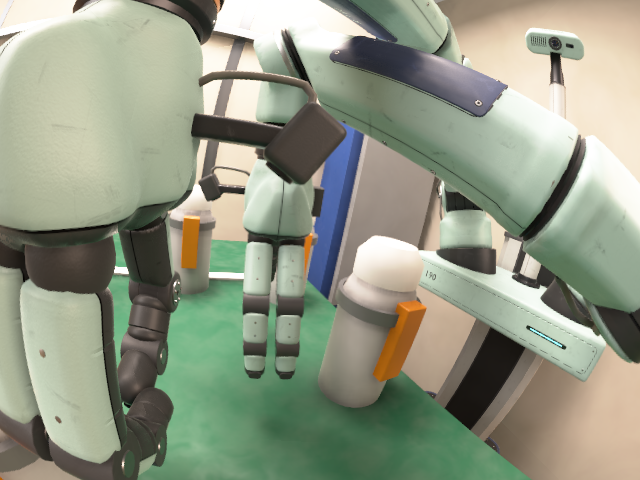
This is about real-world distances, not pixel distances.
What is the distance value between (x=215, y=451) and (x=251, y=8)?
140.0 centimetres

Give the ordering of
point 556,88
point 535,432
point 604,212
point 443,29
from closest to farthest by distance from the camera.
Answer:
point 604,212 → point 443,29 → point 556,88 → point 535,432

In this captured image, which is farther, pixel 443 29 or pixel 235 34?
pixel 235 34

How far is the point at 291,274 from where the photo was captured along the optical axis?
223mm

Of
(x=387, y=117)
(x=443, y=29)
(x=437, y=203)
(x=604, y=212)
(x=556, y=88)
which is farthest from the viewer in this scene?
(x=437, y=203)

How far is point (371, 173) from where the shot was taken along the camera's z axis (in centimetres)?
104.0

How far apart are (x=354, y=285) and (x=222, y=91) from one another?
1.006 meters

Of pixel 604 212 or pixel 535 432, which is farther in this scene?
pixel 535 432

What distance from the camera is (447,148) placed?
0.381 feet

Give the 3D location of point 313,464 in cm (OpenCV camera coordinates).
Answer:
(-0.6, 22.0, 18.4)

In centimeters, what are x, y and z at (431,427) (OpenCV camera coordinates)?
(14.1, 23.7, 24.3)

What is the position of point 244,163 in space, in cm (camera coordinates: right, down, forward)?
(-32.2, -32.6, 103.2)

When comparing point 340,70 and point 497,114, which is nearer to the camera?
point 497,114

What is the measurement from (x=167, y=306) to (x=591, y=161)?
23.4 cm

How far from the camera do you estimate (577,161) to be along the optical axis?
7.2 centimetres

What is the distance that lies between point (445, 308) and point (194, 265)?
4.066ft

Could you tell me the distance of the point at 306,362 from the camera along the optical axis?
34.7 centimetres

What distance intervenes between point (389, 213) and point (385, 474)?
1.068 meters

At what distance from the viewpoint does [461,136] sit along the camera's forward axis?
0.108m

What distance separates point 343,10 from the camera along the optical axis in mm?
140

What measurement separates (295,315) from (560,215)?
0.207m

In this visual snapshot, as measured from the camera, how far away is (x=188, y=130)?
0.067 m

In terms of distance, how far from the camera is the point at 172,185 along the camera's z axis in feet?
0.221
